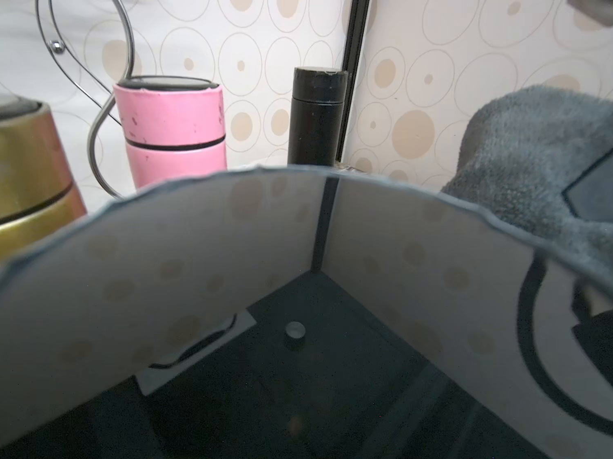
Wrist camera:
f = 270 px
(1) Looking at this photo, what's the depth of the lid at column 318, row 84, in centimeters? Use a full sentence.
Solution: The range from the camera to the lid at column 318, row 84 is 30.1 cm.
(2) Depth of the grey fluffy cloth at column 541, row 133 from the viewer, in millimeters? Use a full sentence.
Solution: The distance from the camera to the grey fluffy cloth at column 541, row 133 is 116 mm.
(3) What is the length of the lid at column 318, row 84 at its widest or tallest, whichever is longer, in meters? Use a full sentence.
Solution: In real life, the lid at column 318, row 84 is about 0.060 m long.
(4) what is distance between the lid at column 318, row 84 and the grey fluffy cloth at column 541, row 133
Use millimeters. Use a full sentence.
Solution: The estimated distance from the grey fluffy cloth at column 541, row 133 to the lid at column 318, row 84 is 231 mm.
